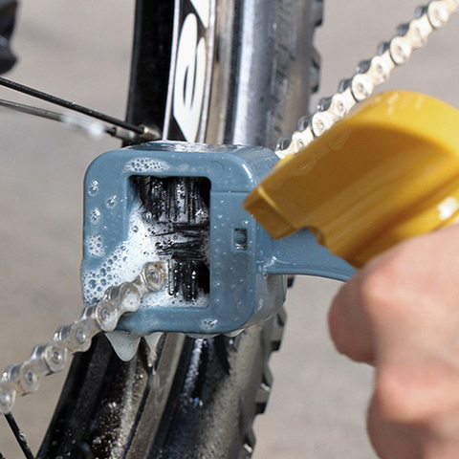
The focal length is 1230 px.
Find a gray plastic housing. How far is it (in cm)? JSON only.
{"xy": [229, 243], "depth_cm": 47.4}
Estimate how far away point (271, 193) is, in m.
0.40
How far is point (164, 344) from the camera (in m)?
0.63
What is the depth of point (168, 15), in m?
0.66
